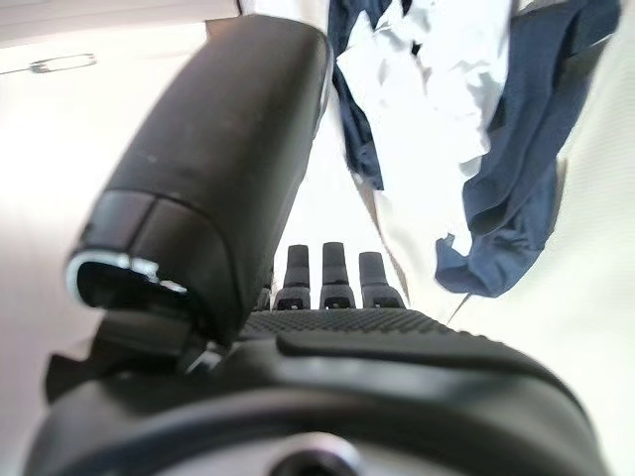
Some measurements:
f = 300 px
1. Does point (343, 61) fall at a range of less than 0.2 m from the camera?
No.
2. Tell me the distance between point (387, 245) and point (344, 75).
0.32 m.
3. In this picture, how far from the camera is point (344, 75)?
0.53 m.
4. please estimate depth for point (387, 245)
0.57 m.
